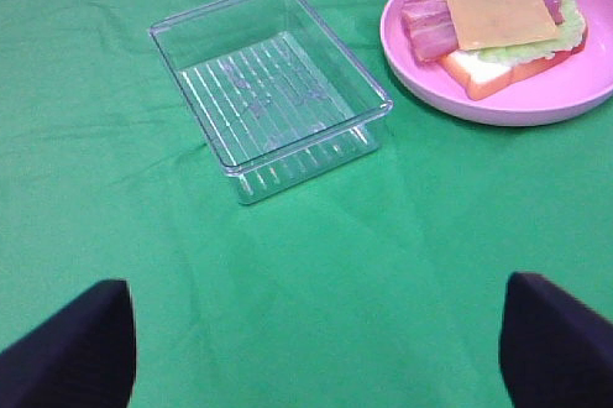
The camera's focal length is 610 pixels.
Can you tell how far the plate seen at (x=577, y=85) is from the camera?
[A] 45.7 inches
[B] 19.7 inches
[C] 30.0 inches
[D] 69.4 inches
B
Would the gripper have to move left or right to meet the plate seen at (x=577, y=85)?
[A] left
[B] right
B
